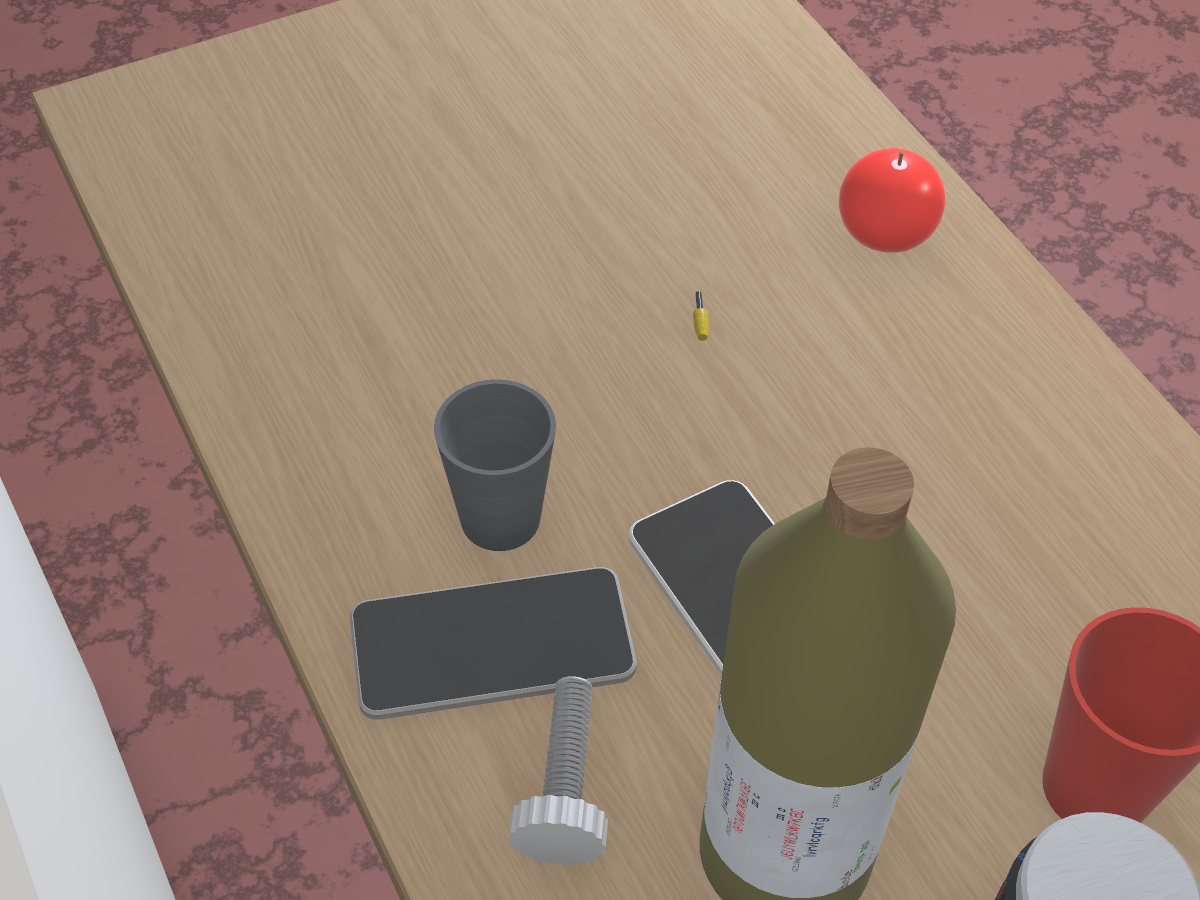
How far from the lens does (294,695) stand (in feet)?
5.802

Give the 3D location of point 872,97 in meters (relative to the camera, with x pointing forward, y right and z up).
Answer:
(1.205, 0.194, 0.252)

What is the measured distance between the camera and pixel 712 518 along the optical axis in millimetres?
968

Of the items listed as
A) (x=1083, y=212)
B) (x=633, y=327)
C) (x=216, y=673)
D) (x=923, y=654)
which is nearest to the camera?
(x=923, y=654)

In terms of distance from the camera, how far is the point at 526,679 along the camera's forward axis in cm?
90.2

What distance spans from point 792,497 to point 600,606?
0.139 meters

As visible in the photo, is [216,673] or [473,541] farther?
[216,673]

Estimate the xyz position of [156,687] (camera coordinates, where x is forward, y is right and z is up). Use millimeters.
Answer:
(1772, -465, -249)

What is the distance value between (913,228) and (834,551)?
1.627 feet

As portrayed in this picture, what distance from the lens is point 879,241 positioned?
1.081 meters

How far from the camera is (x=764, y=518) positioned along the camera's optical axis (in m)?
0.969

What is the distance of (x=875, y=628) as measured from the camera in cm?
63.2

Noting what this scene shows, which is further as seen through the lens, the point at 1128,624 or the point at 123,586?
the point at 123,586

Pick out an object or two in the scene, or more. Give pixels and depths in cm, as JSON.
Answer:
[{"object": "cup", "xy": [496, 442], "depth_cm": 96.0}, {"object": "bottle", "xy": [823, 689], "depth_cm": 64.4}]

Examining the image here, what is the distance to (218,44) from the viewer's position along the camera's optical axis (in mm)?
1232

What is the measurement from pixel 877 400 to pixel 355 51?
0.476m

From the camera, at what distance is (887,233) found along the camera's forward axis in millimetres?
1073

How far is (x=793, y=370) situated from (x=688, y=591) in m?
0.183
